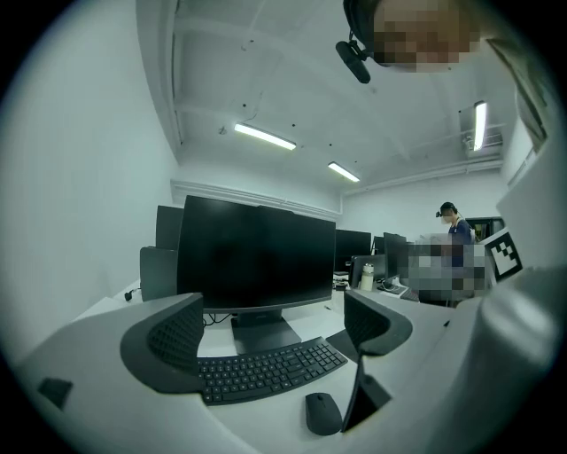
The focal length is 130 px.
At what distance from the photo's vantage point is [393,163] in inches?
120.35

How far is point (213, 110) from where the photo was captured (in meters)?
1.922

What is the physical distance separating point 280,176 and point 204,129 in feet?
7.608

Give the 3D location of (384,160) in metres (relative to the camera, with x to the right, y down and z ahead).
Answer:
(2.925, -1.923, 3.074)

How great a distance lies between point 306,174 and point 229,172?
7.951 feet

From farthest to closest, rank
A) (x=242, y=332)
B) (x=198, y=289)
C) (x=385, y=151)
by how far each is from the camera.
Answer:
1. (x=385, y=151)
2. (x=242, y=332)
3. (x=198, y=289)

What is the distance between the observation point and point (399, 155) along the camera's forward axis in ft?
8.821

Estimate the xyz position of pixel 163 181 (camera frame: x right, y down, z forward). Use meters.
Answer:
(-2.190, -0.851, 1.904)

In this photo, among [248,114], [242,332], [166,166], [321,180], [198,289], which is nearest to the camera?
[198,289]

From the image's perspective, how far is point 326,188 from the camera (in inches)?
178.24

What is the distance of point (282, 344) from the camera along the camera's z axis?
34.2cm

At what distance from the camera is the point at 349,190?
14.868 ft

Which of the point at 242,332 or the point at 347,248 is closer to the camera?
the point at 242,332

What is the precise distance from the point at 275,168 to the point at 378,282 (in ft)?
11.819

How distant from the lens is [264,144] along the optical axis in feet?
9.827

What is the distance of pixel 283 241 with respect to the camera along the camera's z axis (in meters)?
0.424

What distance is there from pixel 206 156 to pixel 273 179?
1853 mm

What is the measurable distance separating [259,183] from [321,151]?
73.09 inches

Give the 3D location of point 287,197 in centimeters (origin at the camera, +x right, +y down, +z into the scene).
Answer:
(14.2, -87.7, 380.9)

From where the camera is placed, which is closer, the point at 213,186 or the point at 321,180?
the point at 213,186

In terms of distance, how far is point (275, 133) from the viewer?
8.805 feet

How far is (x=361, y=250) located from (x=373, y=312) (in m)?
1.313

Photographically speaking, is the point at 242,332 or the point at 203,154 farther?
the point at 203,154
